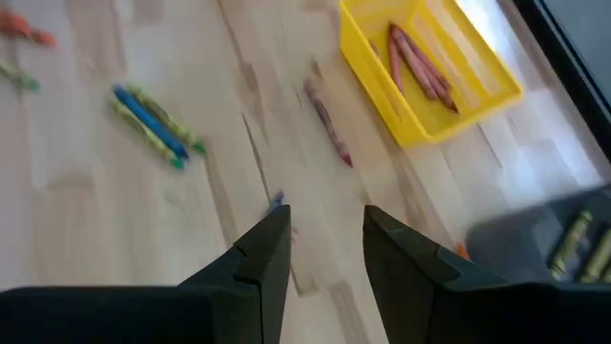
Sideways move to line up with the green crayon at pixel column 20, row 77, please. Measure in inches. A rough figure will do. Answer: Left 10 in
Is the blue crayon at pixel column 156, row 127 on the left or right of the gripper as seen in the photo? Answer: Left
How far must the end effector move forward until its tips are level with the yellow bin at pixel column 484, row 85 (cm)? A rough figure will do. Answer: 21 cm
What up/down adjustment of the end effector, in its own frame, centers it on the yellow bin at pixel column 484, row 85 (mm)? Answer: Up 28 mm
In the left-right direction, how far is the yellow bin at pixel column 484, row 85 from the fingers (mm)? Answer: Right 161 mm
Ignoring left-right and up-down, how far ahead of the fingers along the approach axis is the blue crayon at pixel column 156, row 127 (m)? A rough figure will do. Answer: 0.17 m
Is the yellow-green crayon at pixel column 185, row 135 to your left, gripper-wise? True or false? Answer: True
